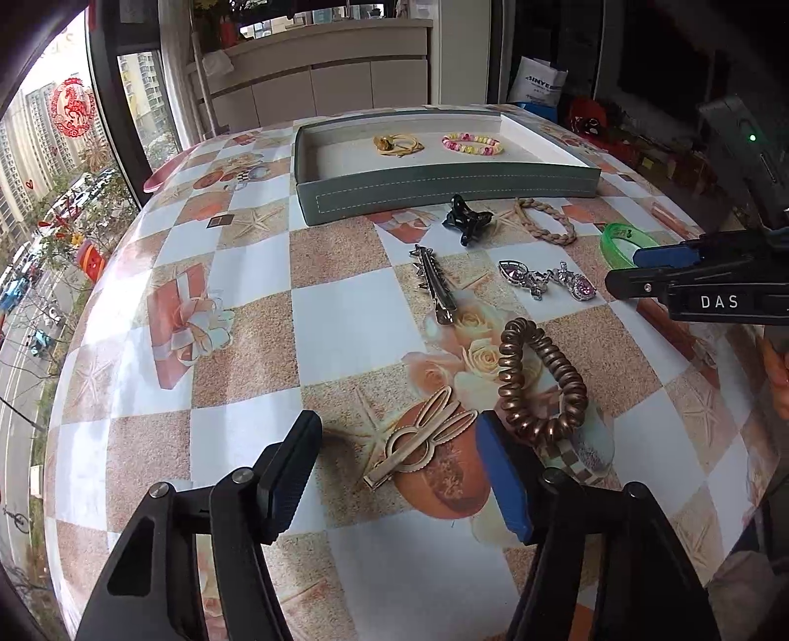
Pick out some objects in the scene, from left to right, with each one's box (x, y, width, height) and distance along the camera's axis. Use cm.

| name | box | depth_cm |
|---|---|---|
| gray shallow box | [294, 108, 306, 118] | 26.9 |
| colorful bead bracelet | [442, 133, 61, 22] | 28.9 |
| black hair clip | [443, 194, 50, 53] | 18.7 |
| brown spiral hair tie | [498, 318, 90, 128] | 13.4 |
| braided beige hair tie | [514, 198, 63, 48] | 21.9 |

